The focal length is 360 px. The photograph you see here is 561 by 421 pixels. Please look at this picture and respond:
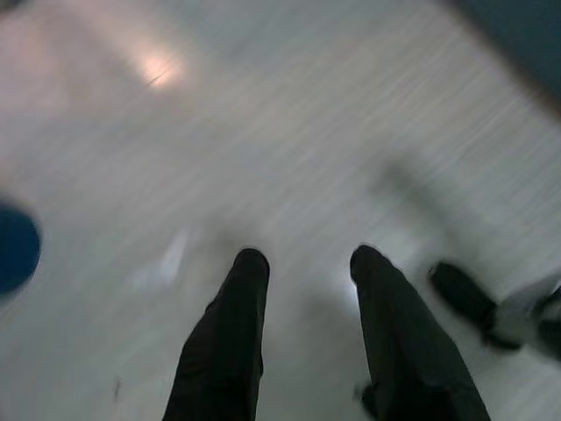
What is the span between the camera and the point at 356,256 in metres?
0.118

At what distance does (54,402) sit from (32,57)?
788mm

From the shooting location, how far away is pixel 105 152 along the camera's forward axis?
0.801 meters

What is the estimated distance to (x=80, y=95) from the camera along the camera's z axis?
826 millimetres

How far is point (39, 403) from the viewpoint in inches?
30.14

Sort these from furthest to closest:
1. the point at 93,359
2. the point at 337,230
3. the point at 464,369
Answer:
1. the point at 93,359
2. the point at 337,230
3. the point at 464,369

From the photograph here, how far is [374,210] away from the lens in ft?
2.079

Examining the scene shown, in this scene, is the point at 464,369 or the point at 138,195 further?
the point at 138,195

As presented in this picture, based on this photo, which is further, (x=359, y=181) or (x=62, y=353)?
(x=62, y=353)

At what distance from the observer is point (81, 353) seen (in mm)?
761

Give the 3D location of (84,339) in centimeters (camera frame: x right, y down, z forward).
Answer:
(-42.5, 28.0, 76.3)

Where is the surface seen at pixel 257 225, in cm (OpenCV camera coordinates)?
(-5.0, 3.2, 67.7)

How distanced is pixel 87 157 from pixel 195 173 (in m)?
0.269

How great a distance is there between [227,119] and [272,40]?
0.674ft

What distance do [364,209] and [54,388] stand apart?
74.9 centimetres

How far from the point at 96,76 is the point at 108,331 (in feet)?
1.865

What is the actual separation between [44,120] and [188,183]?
39.7 cm

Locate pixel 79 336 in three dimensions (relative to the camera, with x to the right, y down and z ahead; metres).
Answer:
(-0.438, 0.274, 0.766)

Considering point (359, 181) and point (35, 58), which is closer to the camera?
point (359, 181)

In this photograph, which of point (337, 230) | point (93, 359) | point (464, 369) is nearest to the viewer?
point (464, 369)

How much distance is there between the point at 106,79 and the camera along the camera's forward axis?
81.9 centimetres

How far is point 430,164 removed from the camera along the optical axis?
65.4 centimetres

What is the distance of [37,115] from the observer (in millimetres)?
837
